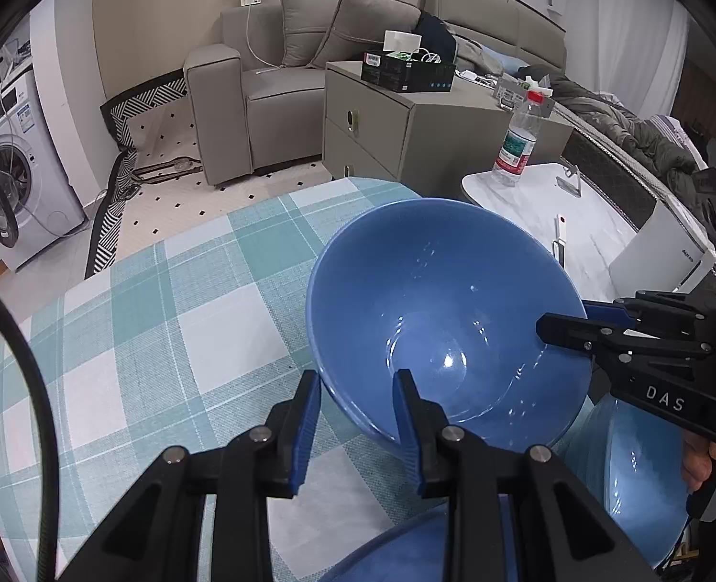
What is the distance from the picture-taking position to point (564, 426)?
107mm

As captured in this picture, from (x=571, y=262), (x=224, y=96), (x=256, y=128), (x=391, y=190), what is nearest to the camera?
(x=391, y=190)

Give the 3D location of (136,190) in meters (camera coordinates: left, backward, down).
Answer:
(1.035, -1.026, -0.482)

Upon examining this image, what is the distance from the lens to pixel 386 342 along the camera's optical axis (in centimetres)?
19.3

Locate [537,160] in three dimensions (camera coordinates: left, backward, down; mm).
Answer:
(-572, -741, -422)

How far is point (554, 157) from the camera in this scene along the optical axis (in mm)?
775

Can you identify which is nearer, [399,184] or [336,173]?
[399,184]

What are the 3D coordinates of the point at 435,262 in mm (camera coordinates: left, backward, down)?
(-56, -209, -21)

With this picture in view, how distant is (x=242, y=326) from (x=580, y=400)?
0.24 meters

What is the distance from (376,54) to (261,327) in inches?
22.61

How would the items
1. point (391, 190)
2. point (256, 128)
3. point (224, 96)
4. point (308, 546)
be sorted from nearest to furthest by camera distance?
point (308, 546), point (391, 190), point (224, 96), point (256, 128)

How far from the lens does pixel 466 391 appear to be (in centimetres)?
18.4

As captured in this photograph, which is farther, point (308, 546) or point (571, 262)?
point (571, 262)

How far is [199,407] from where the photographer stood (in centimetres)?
17.9

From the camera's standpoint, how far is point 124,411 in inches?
6.43

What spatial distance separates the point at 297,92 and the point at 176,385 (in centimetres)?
102.2

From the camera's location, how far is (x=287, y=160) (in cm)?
108.2

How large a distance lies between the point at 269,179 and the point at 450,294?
1.08 metres

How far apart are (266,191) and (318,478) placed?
3.494ft

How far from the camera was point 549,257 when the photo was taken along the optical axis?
6.73 inches

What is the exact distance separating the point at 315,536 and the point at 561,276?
0.24m

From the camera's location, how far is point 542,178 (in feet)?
2.08

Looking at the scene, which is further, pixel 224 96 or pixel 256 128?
pixel 256 128
